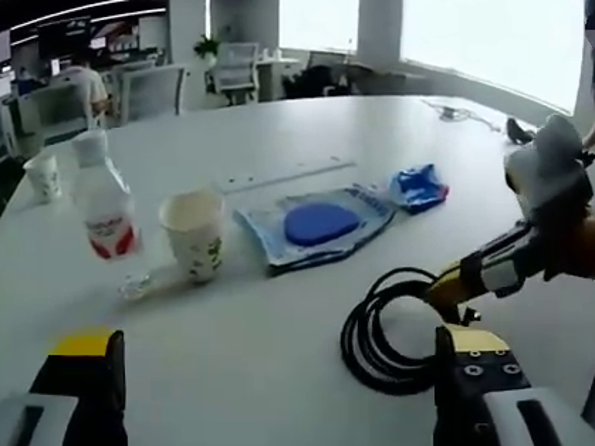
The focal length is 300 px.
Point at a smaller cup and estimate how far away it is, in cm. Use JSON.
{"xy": [40, 168], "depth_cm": 43.9}
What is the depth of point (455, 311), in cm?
22.9
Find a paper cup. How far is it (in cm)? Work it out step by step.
Location: (189, 216)
Endpoints: (190, 192), (190, 280)
Span in pixels = 280 - 192 = 88 px
Actual span ≈ 9.7 cm
Depth = focal length * actual span / span in pixels = 300 * 9.7 / 88 = 33.1 cm
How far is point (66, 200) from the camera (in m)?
0.48
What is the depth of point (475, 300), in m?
0.28
